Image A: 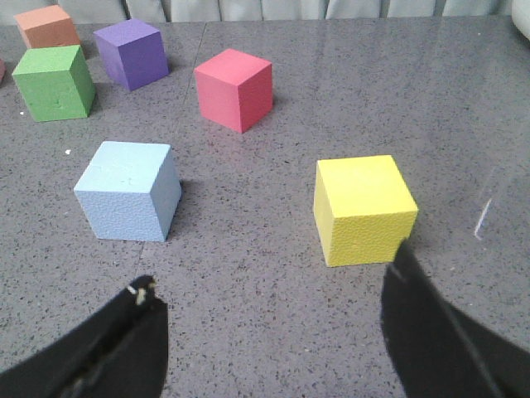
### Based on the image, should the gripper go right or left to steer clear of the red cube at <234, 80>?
right

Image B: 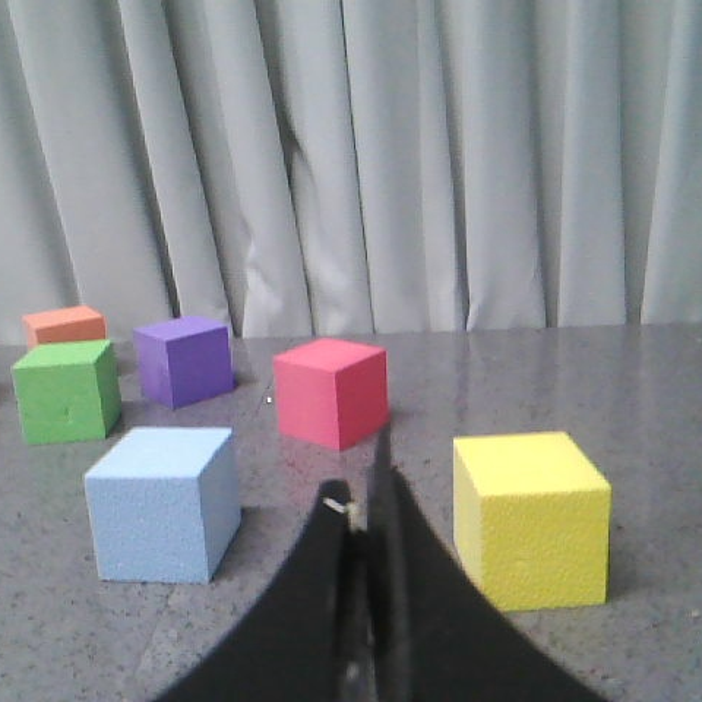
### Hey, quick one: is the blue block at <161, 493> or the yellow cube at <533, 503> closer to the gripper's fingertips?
yellow cube

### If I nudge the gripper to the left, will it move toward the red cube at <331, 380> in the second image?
yes

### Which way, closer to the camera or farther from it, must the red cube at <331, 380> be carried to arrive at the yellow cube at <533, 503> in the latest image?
closer

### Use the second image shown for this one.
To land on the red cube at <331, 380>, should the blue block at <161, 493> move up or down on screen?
up

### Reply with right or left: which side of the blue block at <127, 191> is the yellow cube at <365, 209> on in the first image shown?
right

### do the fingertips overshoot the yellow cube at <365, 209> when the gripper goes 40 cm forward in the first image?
yes

